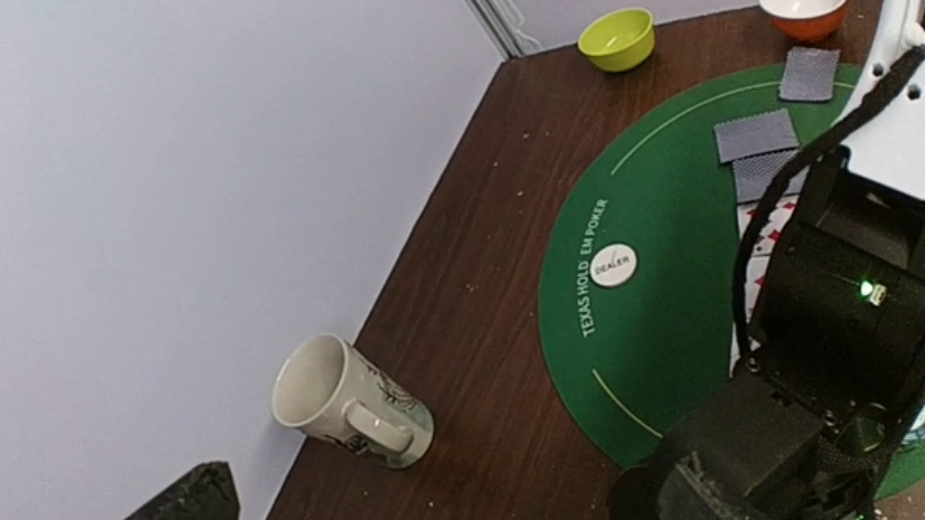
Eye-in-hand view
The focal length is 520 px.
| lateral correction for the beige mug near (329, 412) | Left |
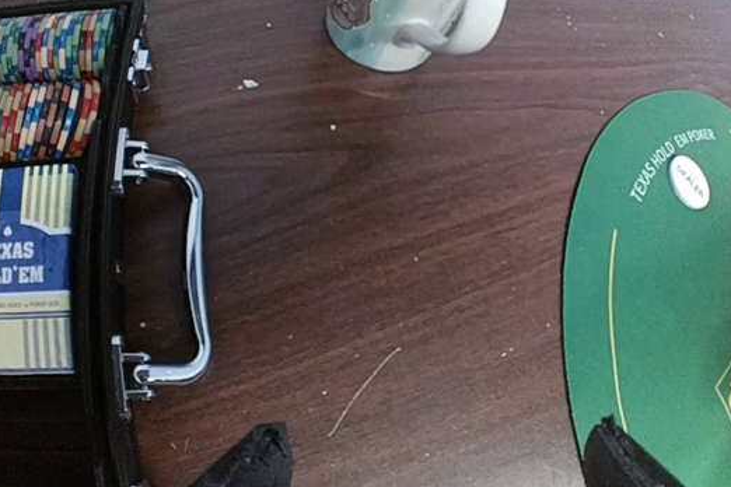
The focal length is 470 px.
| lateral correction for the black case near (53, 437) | Left |
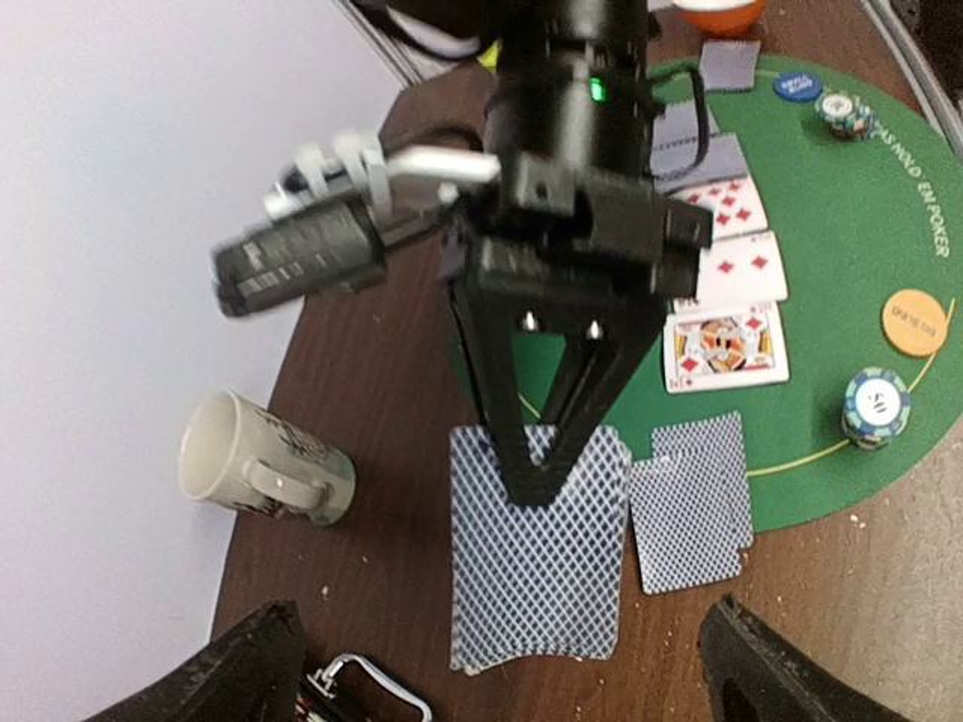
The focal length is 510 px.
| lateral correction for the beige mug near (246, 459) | Left |
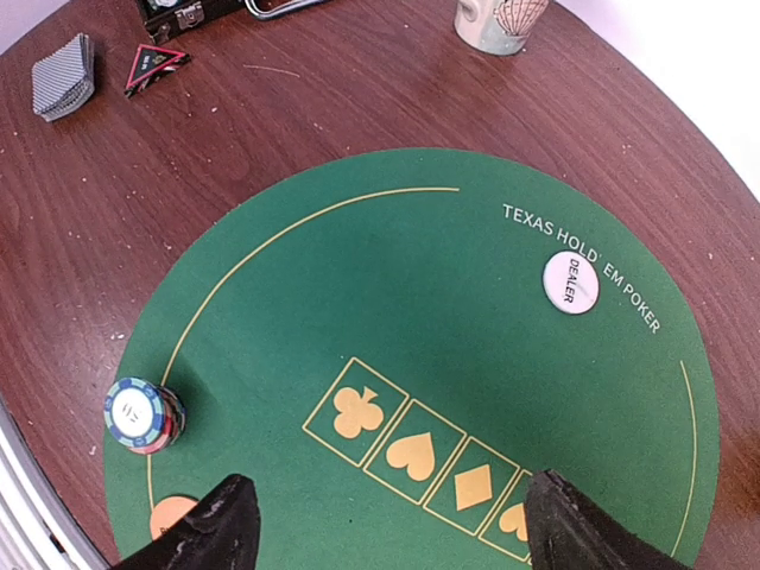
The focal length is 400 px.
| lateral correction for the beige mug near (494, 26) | Right |
